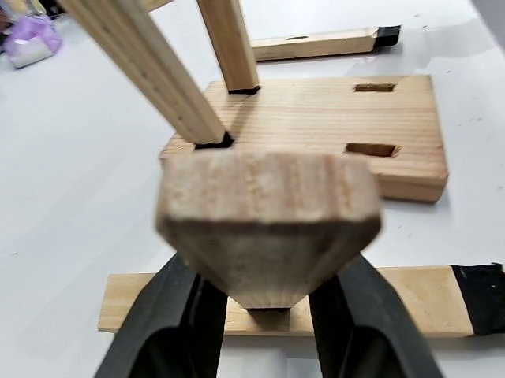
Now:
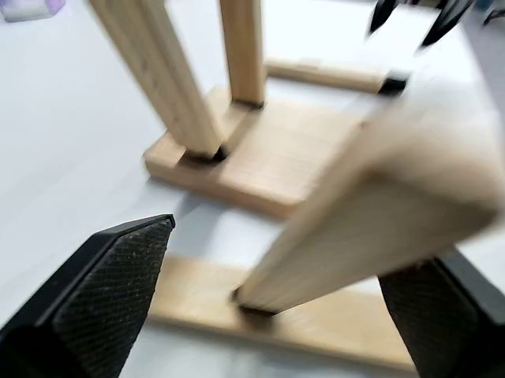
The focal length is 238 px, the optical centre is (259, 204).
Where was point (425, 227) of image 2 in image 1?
moved
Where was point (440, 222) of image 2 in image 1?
moved
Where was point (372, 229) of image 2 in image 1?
moved
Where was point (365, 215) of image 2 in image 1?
moved
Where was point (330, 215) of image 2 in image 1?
moved
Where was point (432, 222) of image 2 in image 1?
moved
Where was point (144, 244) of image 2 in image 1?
on the gripper
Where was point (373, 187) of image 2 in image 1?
moved
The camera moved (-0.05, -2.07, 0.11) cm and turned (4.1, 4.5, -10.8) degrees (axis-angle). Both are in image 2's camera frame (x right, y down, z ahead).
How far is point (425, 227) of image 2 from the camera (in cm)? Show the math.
In image 1: it moved, so can't triangulate
Estimated depth ≈ 5.0 cm
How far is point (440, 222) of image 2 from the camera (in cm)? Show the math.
In image 1: it moved, so can't triangulate
Estimated depth ≈ 4.8 cm
